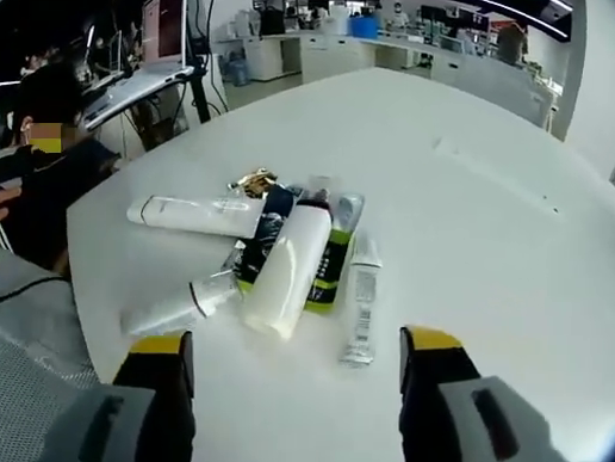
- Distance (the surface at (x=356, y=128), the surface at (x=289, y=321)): 15.2 in
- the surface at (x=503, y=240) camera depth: 9.7 in
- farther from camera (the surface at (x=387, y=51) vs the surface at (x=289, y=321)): The surface at (x=387, y=51)
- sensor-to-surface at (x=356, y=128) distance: 17.3 in
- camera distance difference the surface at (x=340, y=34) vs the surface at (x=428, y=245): 71.8 in
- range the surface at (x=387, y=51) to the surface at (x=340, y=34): 24.8 in
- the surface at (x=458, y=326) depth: 7.4 in
